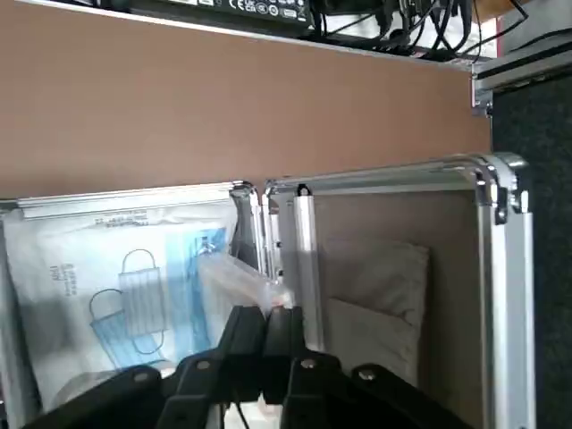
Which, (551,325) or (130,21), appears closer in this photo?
(130,21)

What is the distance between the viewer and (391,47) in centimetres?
46.2

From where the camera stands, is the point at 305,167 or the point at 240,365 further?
the point at 305,167

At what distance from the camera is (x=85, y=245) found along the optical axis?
0.22 metres

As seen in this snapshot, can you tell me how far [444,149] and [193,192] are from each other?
0.42 m

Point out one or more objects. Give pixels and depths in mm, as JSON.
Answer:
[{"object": "triangular bandage", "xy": [381, 295], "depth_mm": 201}, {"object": "blue-and-white mask packet", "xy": [116, 286], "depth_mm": 230}]

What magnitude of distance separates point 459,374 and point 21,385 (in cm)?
23.9

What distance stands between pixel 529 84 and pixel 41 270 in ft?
2.33

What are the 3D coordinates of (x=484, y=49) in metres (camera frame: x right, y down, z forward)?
(0.312, -0.269, 0.546)

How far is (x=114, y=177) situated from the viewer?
0.32 metres

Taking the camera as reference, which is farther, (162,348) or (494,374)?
(162,348)

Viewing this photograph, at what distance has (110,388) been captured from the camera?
0.09m

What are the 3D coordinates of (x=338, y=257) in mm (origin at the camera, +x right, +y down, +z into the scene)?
(34, 27, 238)

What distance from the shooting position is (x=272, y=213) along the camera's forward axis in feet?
0.82

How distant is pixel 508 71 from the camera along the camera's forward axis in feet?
1.64

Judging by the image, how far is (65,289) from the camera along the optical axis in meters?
0.22

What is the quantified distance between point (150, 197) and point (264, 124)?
191mm

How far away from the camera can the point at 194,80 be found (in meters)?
0.34
